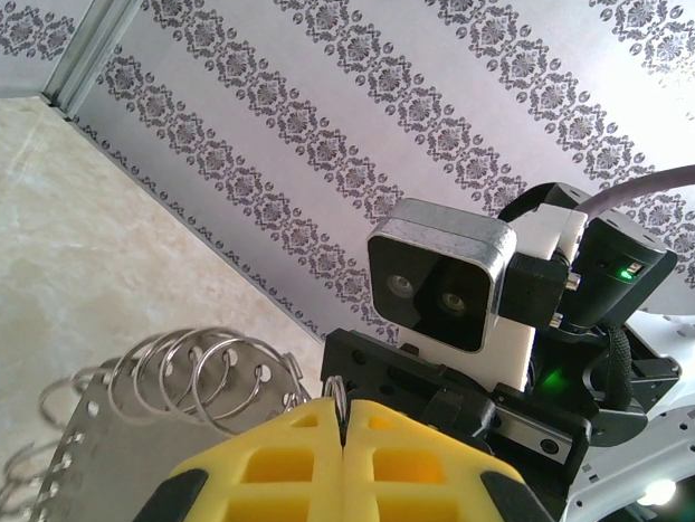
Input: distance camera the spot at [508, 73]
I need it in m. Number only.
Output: 0.599
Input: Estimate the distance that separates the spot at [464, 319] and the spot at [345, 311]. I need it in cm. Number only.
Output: 60.1
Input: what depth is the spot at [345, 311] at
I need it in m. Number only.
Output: 0.744
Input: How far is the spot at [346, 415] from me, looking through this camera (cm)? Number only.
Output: 8.3
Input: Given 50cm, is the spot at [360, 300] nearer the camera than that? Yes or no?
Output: no
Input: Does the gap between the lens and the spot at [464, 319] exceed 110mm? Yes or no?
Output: yes
